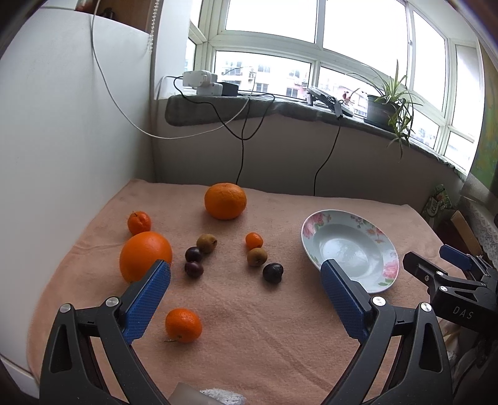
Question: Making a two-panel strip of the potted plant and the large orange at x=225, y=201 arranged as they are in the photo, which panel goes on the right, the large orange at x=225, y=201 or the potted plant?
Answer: the potted plant

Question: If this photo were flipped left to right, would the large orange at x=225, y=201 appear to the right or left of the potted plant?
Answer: right

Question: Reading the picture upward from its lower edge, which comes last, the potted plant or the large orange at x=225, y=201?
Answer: the potted plant

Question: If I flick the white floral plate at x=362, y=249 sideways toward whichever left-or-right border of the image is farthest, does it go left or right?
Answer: left

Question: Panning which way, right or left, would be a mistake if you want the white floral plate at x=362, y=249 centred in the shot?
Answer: left

